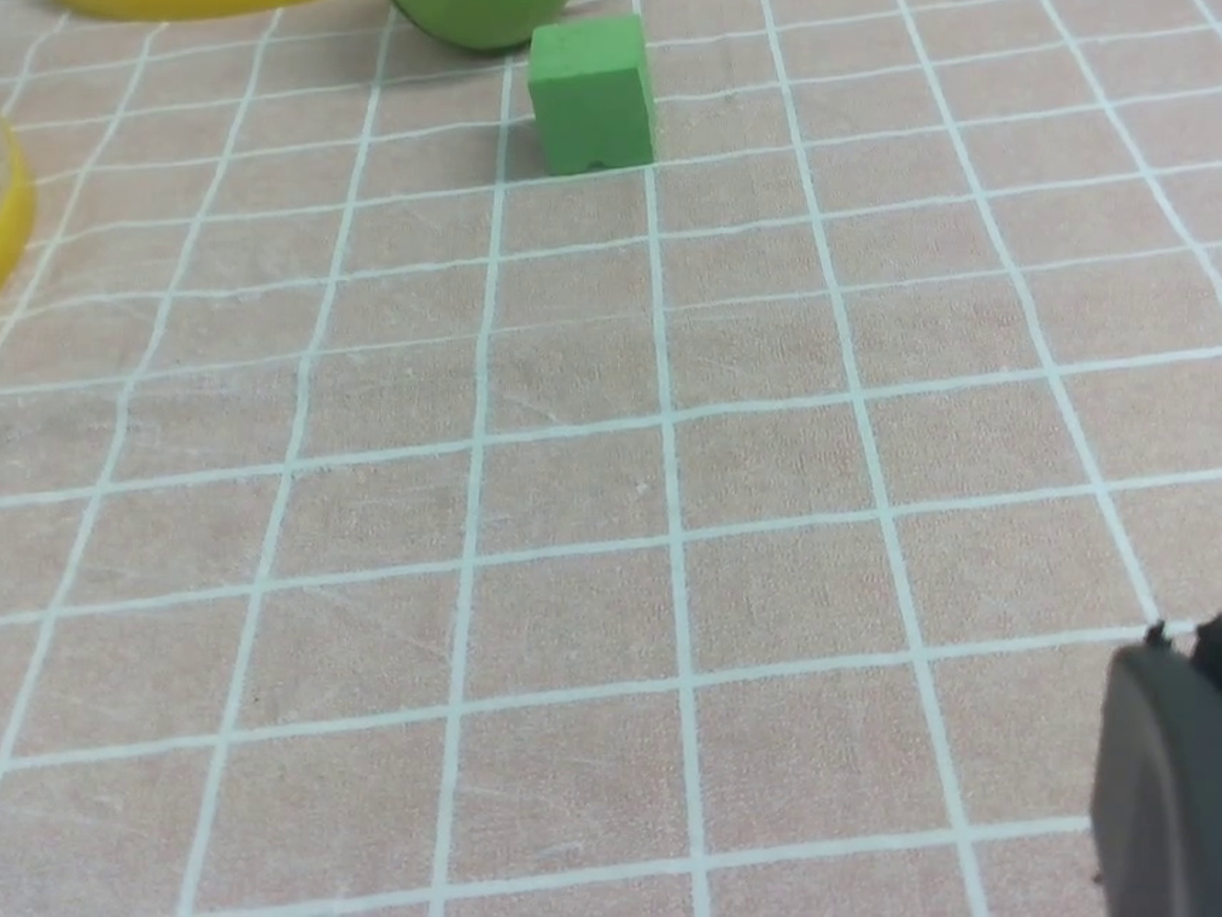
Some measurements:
For the green cube @ (590, 93), the width is 3.6 cm.
From where the picture was taken, the green cube @ (590, 93) is about 39.9 cm away.
